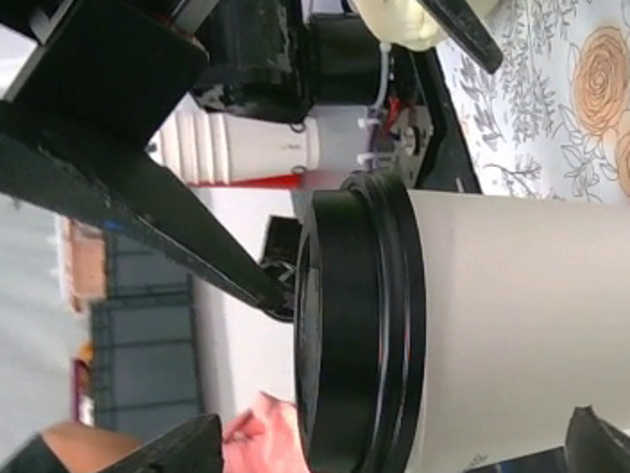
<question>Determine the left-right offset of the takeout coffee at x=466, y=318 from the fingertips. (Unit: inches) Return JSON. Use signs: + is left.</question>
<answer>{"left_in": -0.6}</answer>
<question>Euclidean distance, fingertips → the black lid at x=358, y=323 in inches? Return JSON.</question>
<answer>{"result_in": 1.0}</answer>
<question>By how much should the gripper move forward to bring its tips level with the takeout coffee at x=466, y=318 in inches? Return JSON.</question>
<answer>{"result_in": 1.1}</answer>
